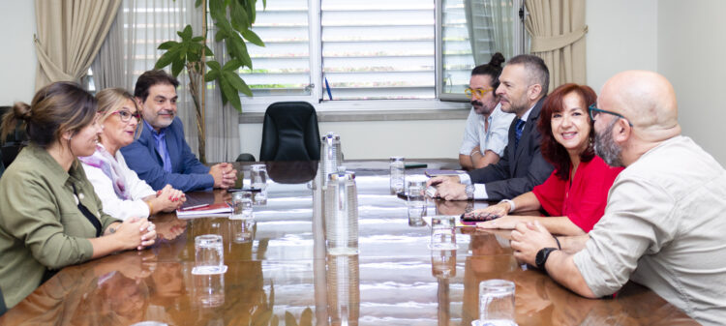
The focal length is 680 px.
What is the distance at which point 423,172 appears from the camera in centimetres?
373

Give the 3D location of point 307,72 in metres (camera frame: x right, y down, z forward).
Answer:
(-0.49, -0.80, 6.02)

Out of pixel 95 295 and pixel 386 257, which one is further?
pixel 386 257

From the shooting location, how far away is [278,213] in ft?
8.48

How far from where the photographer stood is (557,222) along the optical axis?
2.23 meters

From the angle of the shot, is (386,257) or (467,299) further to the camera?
(386,257)

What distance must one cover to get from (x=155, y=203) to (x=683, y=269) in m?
1.86

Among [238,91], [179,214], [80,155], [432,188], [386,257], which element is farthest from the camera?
[238,91]

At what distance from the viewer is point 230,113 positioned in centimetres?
575

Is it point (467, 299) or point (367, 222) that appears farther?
point (367, 222)

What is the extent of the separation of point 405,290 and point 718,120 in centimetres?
390

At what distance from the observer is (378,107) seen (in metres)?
6.08

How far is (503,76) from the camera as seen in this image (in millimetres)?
3547

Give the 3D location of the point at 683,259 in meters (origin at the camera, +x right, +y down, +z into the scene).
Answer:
(0.74, 0.22, 1.59)

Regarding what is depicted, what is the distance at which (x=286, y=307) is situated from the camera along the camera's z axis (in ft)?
4.67

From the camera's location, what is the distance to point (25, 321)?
1.37m

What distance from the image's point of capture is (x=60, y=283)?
166 cm

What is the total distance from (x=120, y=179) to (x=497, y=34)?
3773 mm

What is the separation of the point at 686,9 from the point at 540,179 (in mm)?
2919

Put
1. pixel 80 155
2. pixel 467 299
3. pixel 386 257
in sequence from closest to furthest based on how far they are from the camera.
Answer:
pixel 467 299, pixel 386 257, pixel 80 155

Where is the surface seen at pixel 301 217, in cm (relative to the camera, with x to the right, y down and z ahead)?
(-22, 20, 250)

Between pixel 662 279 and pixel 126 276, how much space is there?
131 centimetres

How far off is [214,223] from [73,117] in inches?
23.1
